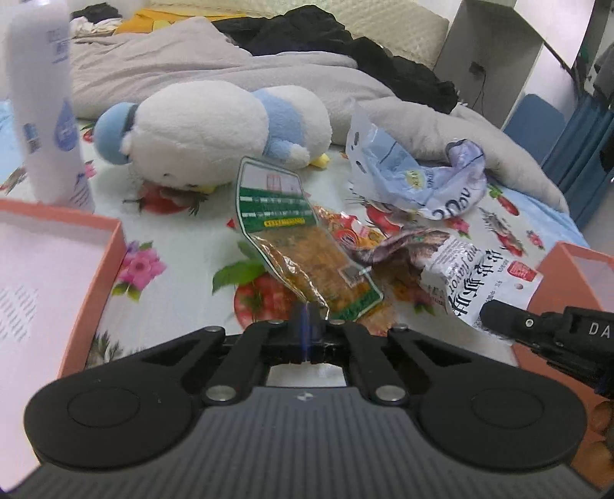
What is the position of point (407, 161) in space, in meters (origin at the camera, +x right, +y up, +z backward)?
(0.150, 0.119, -0.400)

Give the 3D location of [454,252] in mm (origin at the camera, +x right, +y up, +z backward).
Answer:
(115, -9, -204)

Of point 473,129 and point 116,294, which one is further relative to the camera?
point 473,129

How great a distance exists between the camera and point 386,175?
1.264 feet

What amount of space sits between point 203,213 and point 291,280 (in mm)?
139

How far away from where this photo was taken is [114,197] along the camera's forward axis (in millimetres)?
243

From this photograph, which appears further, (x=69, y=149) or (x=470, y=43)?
(x=470, y=43)

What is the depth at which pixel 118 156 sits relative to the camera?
217mm

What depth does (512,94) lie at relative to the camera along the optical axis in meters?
1.307

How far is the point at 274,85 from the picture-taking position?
0.348m

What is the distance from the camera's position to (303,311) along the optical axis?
0.366 ft

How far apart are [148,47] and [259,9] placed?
3.438ft

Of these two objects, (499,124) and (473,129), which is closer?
(473,129)

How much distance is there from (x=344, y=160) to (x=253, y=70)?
19.2 cm

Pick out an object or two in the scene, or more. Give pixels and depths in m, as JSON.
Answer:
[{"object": "grey blanket", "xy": [192, 61], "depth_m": 0.364}, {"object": "floral bedsheet", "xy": [172, 276], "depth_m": 0.205}]

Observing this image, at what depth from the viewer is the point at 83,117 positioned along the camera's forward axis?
317mm

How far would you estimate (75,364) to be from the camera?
0.386 feet

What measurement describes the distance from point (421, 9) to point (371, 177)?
5.678 feet
